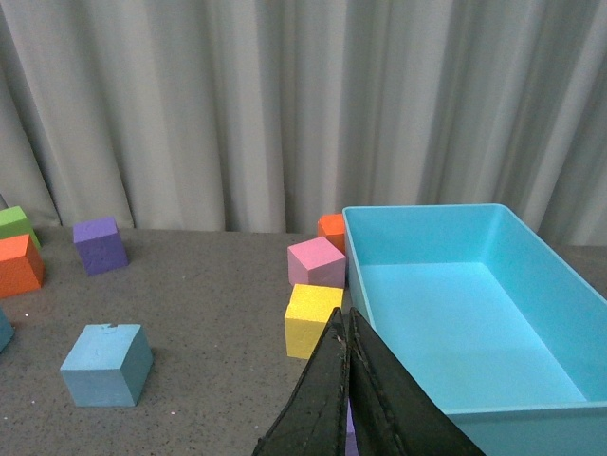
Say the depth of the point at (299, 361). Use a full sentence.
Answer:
The depth of the point at (299, 361) is 43.5 cm.
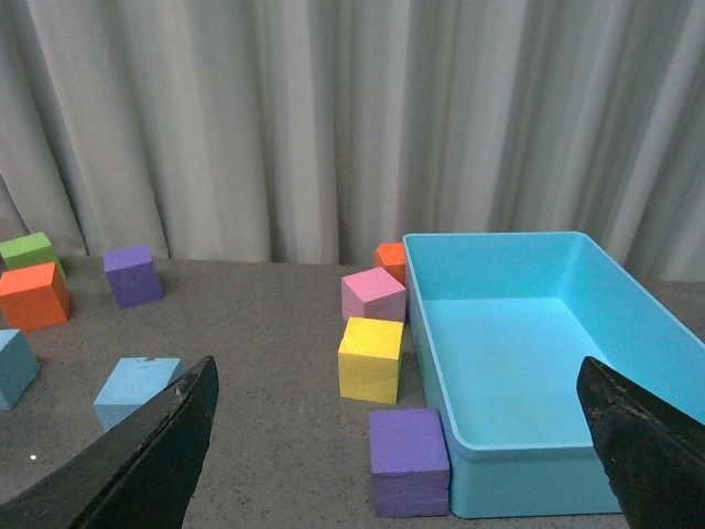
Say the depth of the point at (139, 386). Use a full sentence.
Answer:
The depth of the point at (139, 386) is 39.4 cm.
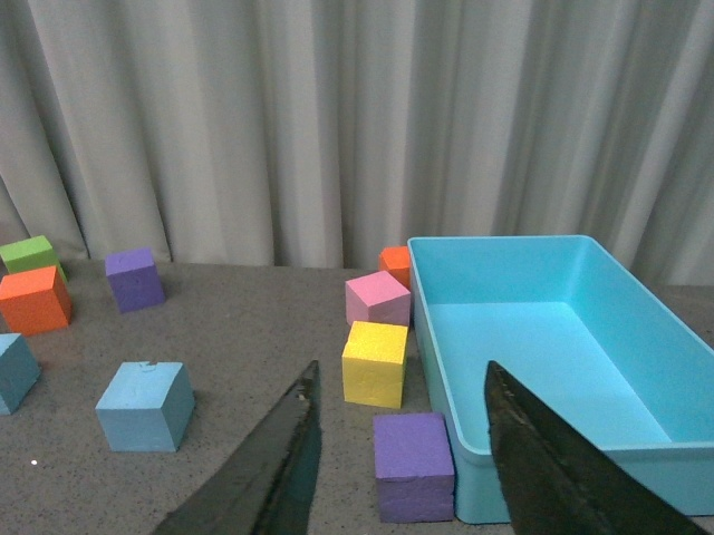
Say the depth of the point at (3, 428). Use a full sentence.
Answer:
The depth of the point at (3, 428) is 43.6 cm.
